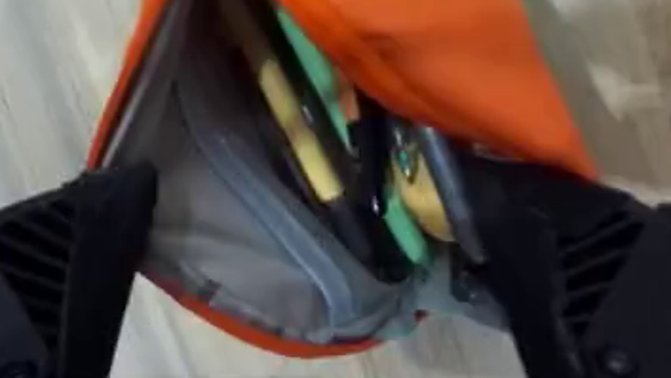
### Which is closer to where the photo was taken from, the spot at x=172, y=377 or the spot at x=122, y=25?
The spot at x=122, y=25, I think.

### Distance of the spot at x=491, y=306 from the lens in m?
Its depth is about 0.236 m.

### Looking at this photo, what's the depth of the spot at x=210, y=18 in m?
The camera is 0.222 m from the spot at x=210, y=18.

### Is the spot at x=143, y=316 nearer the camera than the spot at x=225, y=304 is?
no

